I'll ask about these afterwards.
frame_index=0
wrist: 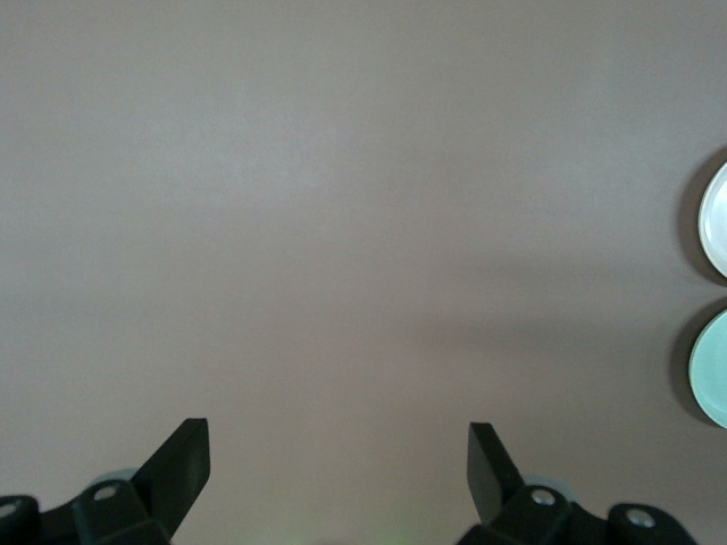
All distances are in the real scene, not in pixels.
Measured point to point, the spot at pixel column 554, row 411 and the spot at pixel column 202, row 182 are 23.3in apart.
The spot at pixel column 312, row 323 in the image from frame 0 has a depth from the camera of 24.5in.
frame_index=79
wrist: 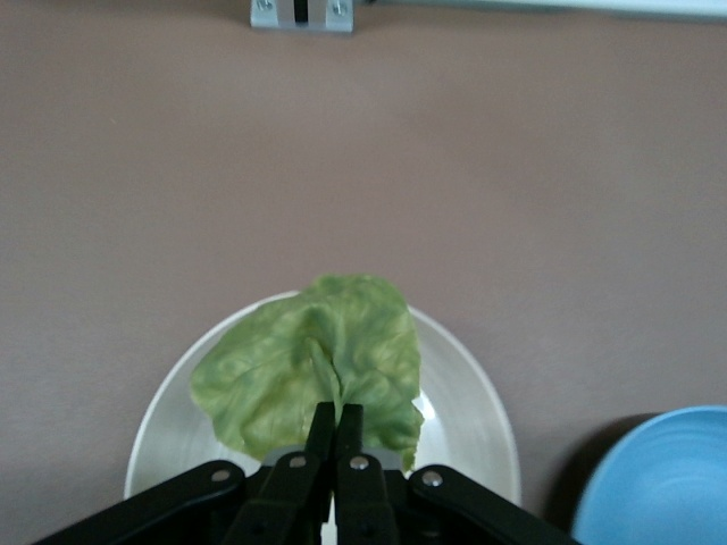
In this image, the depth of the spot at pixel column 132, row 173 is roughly 11.5in.
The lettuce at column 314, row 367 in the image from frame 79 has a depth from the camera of 6.3in.
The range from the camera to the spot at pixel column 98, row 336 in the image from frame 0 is 25.2in.
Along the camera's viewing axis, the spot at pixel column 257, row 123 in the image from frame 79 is 12.4in out.
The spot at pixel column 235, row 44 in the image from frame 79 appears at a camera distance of 13.2in.
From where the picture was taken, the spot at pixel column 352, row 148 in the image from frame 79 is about 12.4in away.
